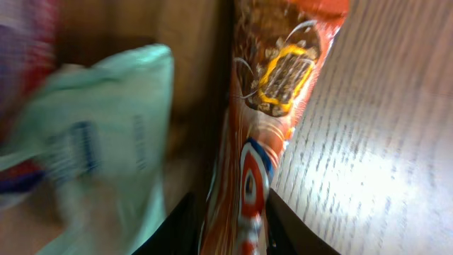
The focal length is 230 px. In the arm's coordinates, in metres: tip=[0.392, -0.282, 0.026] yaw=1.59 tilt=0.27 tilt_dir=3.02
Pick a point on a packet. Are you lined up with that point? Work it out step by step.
Packet: pixel (285, 28)
Spot straight below the gripper: (223, 210)
Offset right in the image ≈ 0.024 m
Offset up in the image ≈ 0.073 m
Image right, in the arm's axes = (cos(yaw), sin(yaw)) = (cos(1.59), sin(1.59)) = (-0.019, 1.000)
Image up, in the arm's axes = (-sin(yaw), cos(yaw)) = (-1.000, -0.019)
Move = offset right × image right + offset up × image up = 0.024 × (-0.019, 1.000) + 0.073 × (-1.000, -0.019) = (-0.073, 0.023) m
Target = tip + move = (0.392, -0.282) + (-0.073, 0.023) = (0.319, -0.259) m
Length of the move = √((-0.073)² + 0.023²) = 0.077 m
Lined up (within 0.02 m)? 0.077 ≥ 0.02, so no
